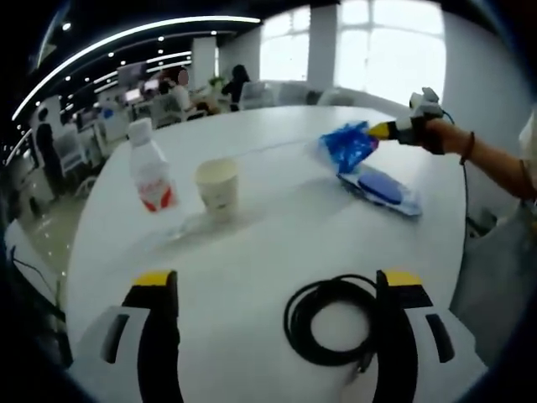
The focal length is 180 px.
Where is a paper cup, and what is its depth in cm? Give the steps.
Position in the image: (216, 186)
Endpoints: (197, 186), (237, 186)
Span in the image = 237 - 197 = 40 px
True span ~ 5.5 cm
Depth = focal length * true span / span in the image = 180 * 5.5 / 40 = 24.8 cm
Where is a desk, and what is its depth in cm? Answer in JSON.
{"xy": [277, 227], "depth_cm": 26.7}
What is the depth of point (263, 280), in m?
0.196
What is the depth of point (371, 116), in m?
1.225
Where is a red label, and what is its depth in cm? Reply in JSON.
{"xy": [156, 197], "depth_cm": 18.4}
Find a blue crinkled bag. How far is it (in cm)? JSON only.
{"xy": [351, 145], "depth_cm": 30.6}
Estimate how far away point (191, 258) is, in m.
0.214
